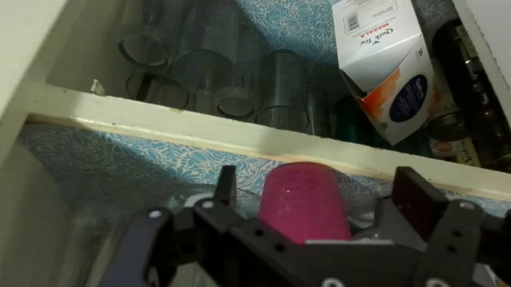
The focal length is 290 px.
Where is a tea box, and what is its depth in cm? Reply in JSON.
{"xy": [379, 43], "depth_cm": 35.1}
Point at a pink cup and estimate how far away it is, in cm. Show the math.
Location: (303, 199)
Edge pixels: (260, 206), (344, 199)
Apparent size = √((344 - 260)² + (206 - 199)²) = 84 px
Actual size ≈ 6.1 cm
Distance from the camera = focal length · actual size / apparent size = 290 · 6.1 / 84 = 21.1 cm
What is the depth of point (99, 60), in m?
0.309
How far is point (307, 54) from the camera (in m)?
0.518
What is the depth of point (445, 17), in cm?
44.4
